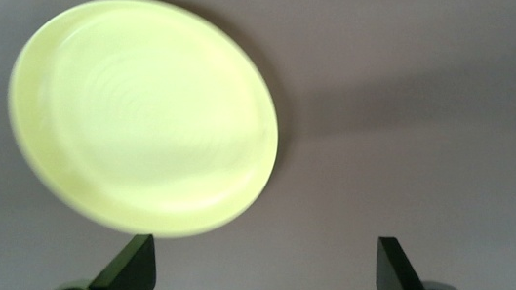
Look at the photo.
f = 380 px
object width the yellow plate (centimetres) ... 18.8
